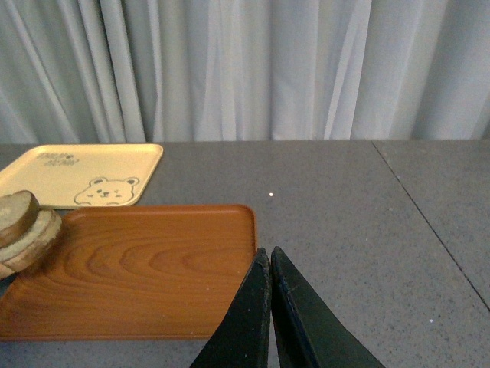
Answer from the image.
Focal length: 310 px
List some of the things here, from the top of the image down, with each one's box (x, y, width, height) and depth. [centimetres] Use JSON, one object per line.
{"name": "white curtain", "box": [0, 0, 490, 143], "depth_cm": 64.7}
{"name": "yellow bear tray", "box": [0, 143, 163, 66], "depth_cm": 59.8}
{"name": "bread slice", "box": [0, 191, 39, 57], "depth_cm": 37.8}
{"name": "brown wooden tray", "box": [0, 205, 256, 136], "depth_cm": 39.5}
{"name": "bread slice", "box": [0, 209, 62, 63], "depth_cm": 35.6}

